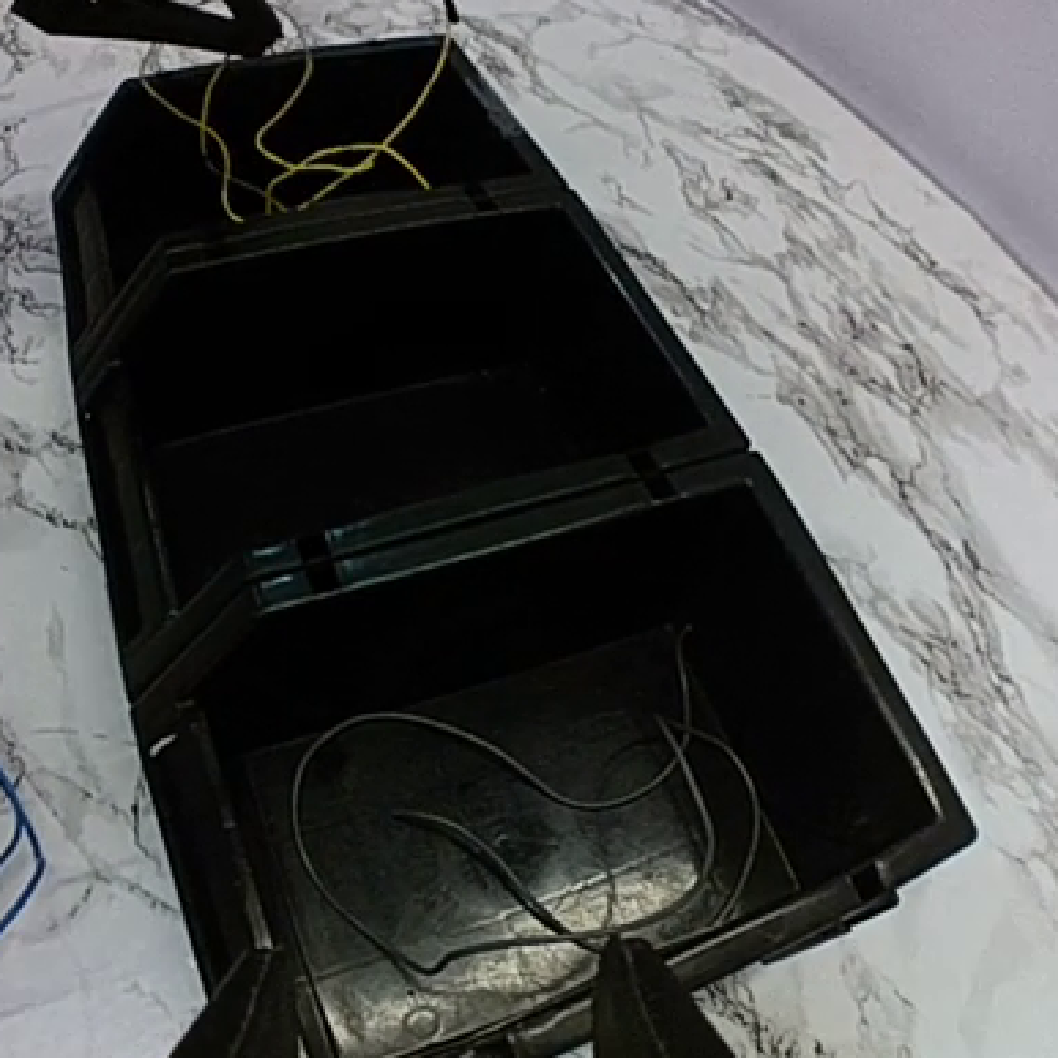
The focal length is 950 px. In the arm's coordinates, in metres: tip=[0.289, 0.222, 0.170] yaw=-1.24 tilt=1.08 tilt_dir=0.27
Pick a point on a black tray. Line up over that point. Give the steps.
Black tray: pixel (526, 627)
Where the gripper would land: (385, 1055)
Gap right in the picture ≈ 0.036 m
Gap up in the picture ≈ 0.114 m
Picture right, in the arm's axes = (cos(yaw), sin(yaw)) = (cos(-1.24), sin(-1.24)) = (0.325, -0.946)
Picture up, in the arm's axes = (-sin(yaw), cos(yaw)) = (0.946, 0.325)
Move = gap right × picture right + gap up × picture up = 0.036 × (0.325, -0.946) + 0.114 × (0.946, 0.325) = (0.120, 0.003) m
Target = tip + move = (0.289, 0.222) + (0.120, 0.003) = (0.409, 0.225) m
Length of the move = √(0.120² + 0.003²) = 0.120 m
Lined up already (within 0.02 m)? 0.120 ≥ 0.02, so no
